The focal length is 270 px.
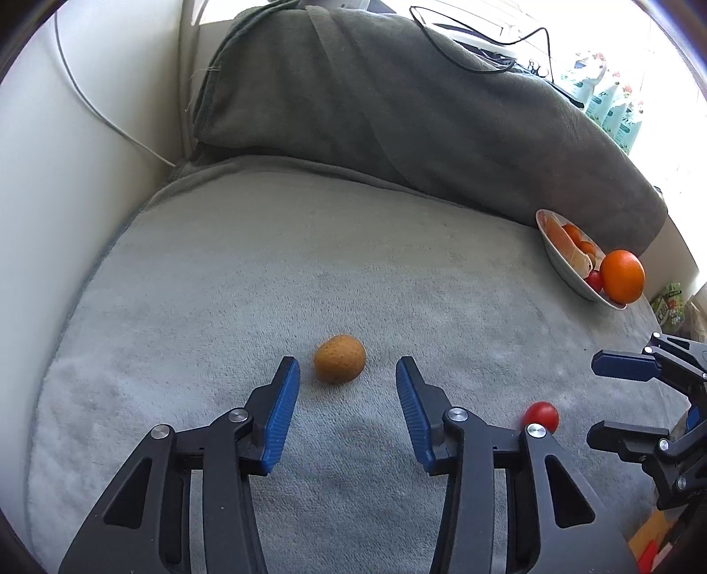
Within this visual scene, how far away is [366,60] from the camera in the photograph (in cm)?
18.6

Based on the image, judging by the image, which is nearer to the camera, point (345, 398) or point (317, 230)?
point (345, 398)

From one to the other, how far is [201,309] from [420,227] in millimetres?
200

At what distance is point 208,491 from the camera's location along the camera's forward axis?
45mm

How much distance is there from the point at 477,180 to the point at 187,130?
1.150 feet

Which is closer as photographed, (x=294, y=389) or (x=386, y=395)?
(x=294, y=389)

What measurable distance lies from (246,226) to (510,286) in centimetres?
23.5

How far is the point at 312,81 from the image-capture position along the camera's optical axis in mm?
208

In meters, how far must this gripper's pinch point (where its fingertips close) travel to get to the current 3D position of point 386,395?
0.03

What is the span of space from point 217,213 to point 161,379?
15.0cm

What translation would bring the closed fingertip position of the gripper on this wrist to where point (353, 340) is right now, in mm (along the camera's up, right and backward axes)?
(11, 3, -7)

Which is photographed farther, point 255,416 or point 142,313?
point 142,313

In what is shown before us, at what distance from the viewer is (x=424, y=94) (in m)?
0.20

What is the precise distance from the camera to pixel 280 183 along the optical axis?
0.26 metres

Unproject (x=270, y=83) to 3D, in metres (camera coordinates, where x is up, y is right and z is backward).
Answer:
(0.212, -0.079, -0.205)

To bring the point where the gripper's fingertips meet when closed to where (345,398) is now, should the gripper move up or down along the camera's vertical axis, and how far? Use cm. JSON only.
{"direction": "down", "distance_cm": 1.9}

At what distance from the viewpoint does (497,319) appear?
0.617 feet

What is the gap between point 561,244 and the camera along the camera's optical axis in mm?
253

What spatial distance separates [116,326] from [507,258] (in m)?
0.34

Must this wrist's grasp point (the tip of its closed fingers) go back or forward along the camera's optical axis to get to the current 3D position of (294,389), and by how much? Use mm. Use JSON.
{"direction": "back", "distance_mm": 24}

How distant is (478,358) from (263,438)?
144 mm

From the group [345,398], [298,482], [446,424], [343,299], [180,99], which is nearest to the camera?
[446,424]

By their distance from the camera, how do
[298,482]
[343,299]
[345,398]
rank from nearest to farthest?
[298,482] < [345,398] < [343,299]

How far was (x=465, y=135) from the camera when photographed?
0.750 ft

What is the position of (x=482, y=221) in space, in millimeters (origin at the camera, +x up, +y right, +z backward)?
(85, 159, -287)

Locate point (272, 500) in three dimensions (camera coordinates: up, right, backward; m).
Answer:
(-0.091, -0.033, -0.090)

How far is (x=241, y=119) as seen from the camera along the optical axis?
224mm
